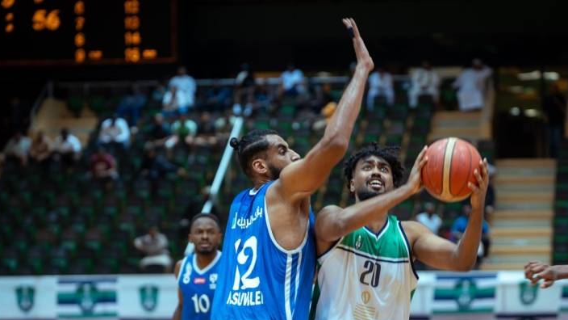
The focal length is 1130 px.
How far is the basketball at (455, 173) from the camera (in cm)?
499.6
